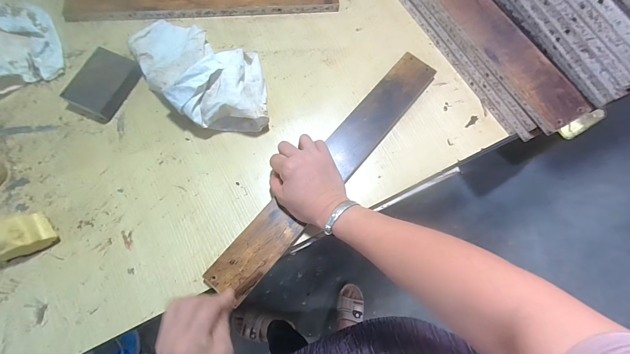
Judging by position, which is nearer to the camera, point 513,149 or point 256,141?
point 256,141

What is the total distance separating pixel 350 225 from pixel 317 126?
191mm

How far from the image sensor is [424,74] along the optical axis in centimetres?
47.9

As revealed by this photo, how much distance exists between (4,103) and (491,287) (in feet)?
2.228

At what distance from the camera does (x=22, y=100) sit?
17.75 inches

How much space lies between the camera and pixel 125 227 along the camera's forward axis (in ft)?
1.312

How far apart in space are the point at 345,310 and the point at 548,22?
107.0 centimetres

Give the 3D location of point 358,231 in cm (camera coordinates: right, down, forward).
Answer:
(4.8, 5.9, 31.7)

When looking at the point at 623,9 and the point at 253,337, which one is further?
the point at 253,337

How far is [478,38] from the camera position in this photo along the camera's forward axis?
1.451 feet

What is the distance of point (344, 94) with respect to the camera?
478 mm

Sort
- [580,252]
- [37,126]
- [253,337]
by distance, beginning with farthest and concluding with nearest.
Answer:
[580,252] → [253,337] → [37,126]

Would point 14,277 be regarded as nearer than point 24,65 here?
Yes

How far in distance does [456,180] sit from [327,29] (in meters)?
1.068

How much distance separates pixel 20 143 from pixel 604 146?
2.178m

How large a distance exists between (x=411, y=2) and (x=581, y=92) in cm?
29.9

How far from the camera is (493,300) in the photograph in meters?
0.206

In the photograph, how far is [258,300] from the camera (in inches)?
46.88

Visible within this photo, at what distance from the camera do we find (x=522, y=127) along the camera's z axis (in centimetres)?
43.8

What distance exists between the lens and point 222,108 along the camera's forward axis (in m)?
0.407

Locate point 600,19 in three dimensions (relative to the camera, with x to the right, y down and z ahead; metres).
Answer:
(0.337, -0.186, 0.345)

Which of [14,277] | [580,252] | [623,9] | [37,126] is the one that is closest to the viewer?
[623,9]

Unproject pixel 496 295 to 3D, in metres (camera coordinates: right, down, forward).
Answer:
(0.128, 0.084, 0.205)
